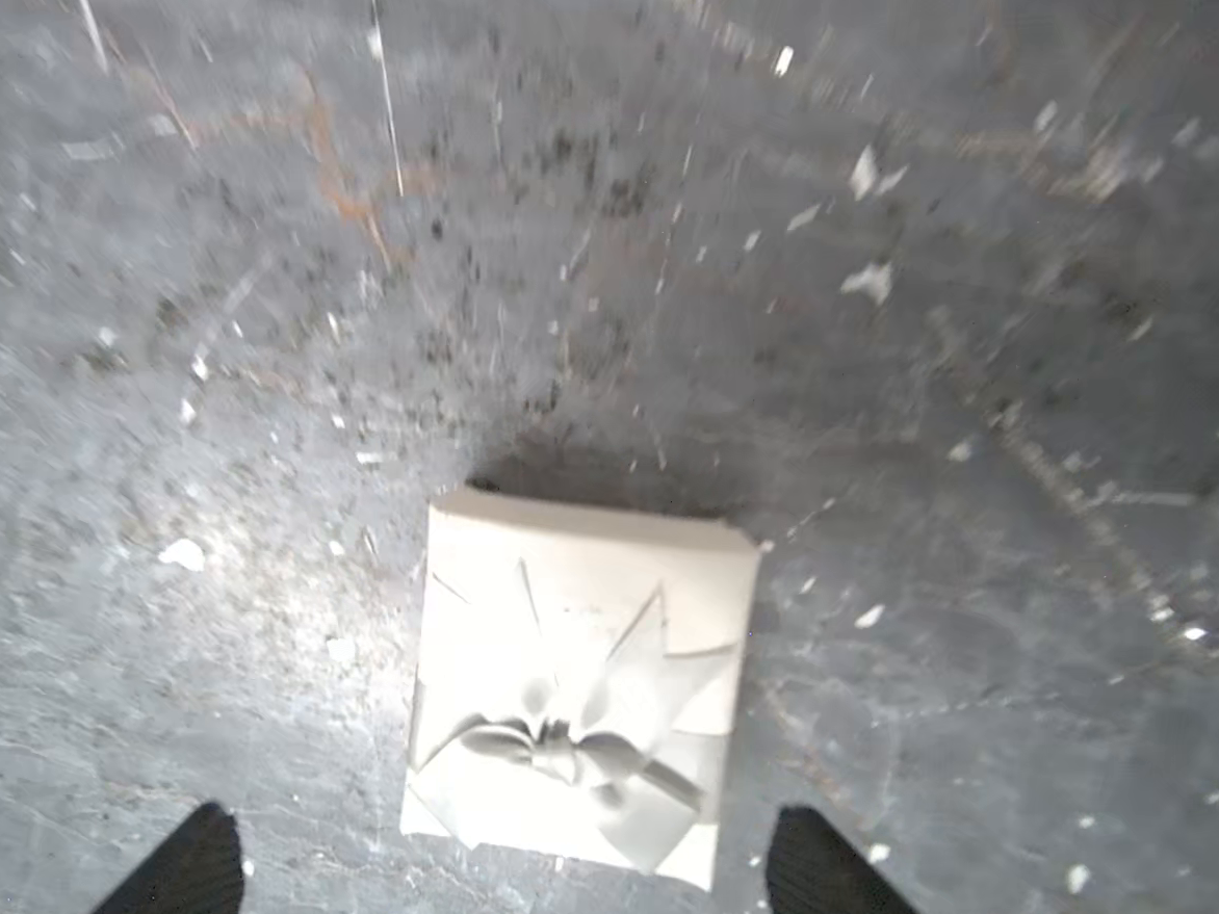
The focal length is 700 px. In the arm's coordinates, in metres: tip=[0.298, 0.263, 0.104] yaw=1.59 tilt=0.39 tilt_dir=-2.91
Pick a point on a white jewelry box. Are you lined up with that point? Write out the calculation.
White jewelry box: at (582, 678)
Going straight down, the gripper lands at: (565, 673)
Offset right in the image ≈ 0.004 m
Offset up in the image ≈ -0.001 m
Image right, in the arm's axes = (cos(yaw), sin(yaw)) = (cos(1.59), sin(1.59)) = (-0.019, 1.000)
Image up, in the arm's axes = (-sin(yaw), cos(yaw)) = (-1.000, -0.019)
Move = offset right * image right + offset up * image up = 0.004 * (-0.019, 1.000) + (-0.001) * (-1.000, -0.019) = (0.001, 0.004) m
Target = tip + move = (0.298, 0.263) + (0.001, 0.004) = (0.299, 0.267) m
Distance to move = sqrt(0.001^2 + 0.004^2) = 0.004 m
Lined up (within 0.02 m)? 0.004 < 0.02, so yes
